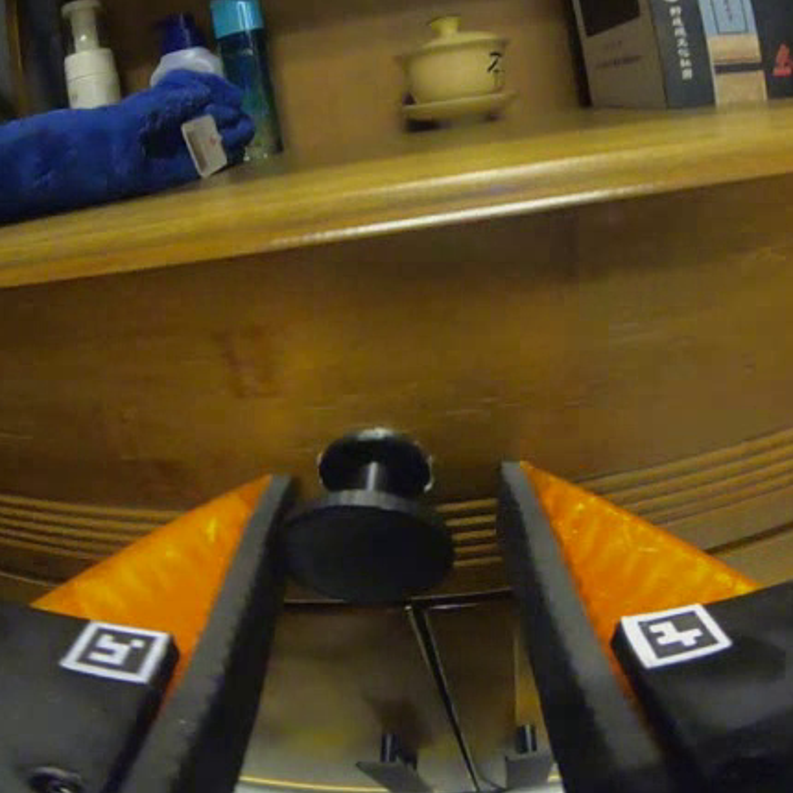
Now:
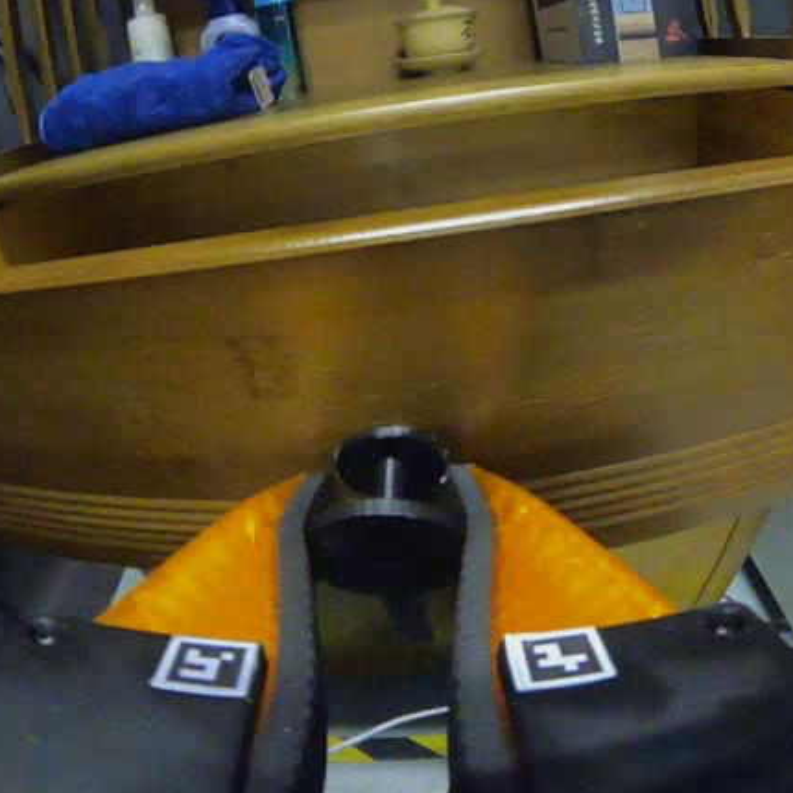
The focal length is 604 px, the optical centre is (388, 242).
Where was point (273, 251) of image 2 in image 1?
moved
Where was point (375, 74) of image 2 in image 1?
[373, 126]
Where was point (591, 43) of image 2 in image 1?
[676, 77]
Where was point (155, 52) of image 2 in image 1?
[96, 96]
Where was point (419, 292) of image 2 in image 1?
moved
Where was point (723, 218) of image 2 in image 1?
moved
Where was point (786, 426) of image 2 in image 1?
moved
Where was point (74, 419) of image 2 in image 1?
moved
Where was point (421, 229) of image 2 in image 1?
moved
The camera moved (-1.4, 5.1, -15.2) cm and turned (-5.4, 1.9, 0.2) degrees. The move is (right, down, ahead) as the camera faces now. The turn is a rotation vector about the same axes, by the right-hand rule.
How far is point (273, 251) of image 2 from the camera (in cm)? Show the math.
In image 1: it moved, so can't triangulate
Depth: about 13.5 cm
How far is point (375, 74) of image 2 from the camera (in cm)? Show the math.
In image 1: (373, 126)
Lens distortion: too large to triangulate
Depth: about 65.3 cm
